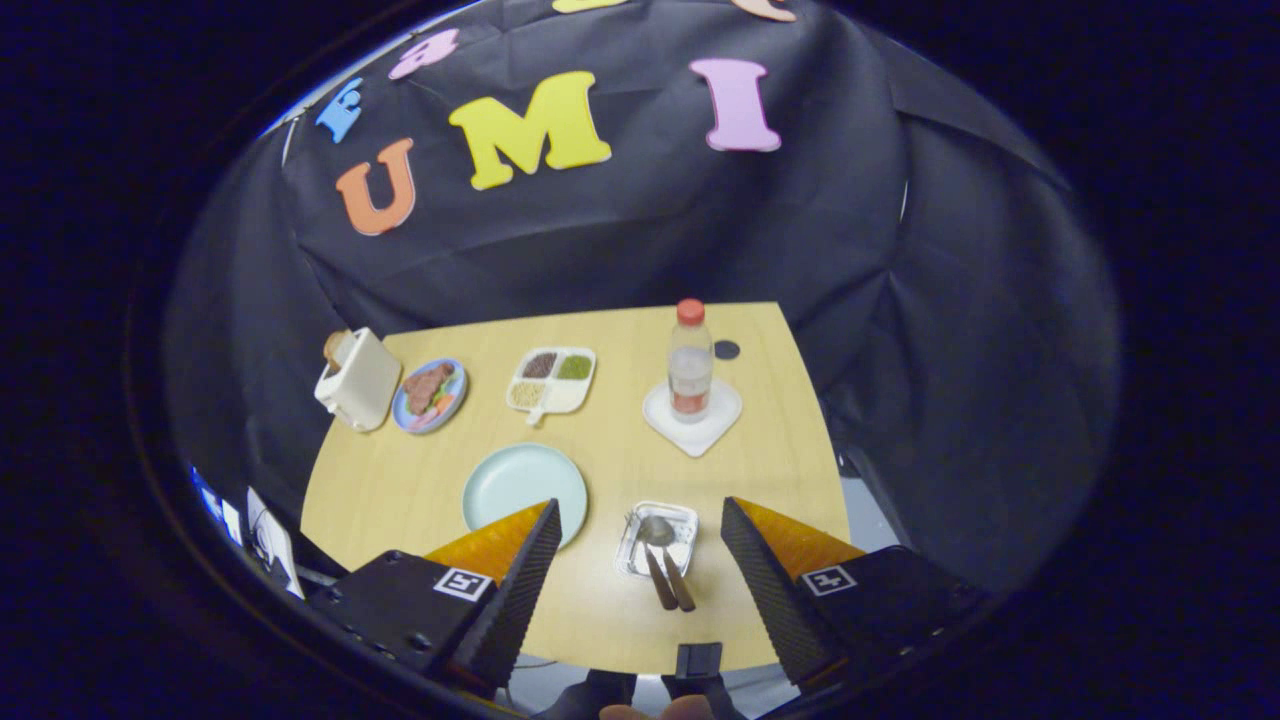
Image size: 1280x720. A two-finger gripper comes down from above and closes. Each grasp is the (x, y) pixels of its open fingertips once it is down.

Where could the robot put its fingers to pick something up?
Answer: [[669, 321], [712, 321]]

